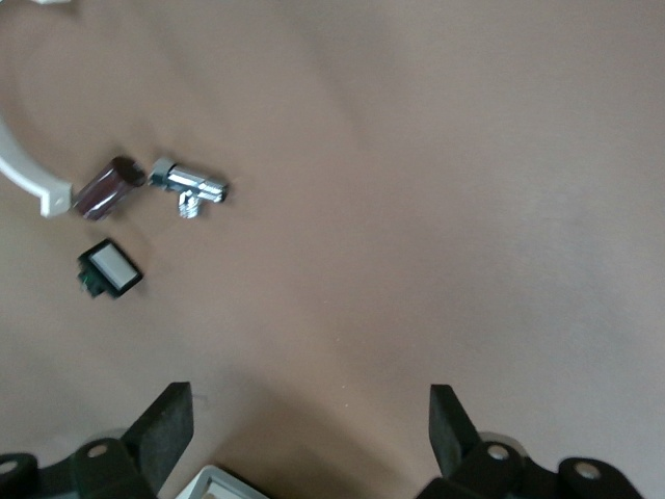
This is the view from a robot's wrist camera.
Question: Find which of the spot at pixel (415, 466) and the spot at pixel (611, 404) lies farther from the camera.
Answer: the spot at pixel (415, 466)

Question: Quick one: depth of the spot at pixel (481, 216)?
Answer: 29.3 centimetres

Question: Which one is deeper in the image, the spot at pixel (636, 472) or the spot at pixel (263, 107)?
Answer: the spot at pixel (636, 472)

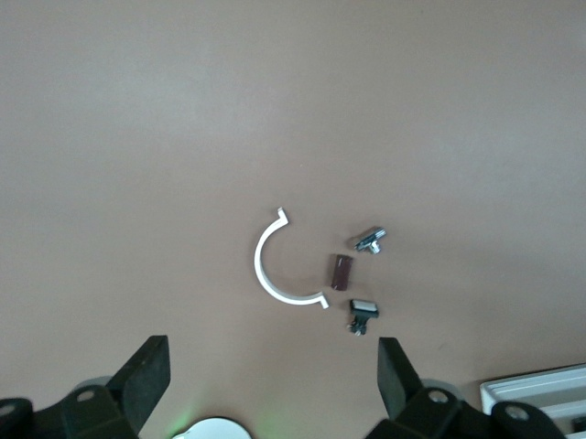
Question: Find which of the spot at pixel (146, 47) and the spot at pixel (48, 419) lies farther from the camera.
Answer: the spot at pixel (146, 47)

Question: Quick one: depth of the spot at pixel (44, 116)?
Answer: 60.3 centimetres

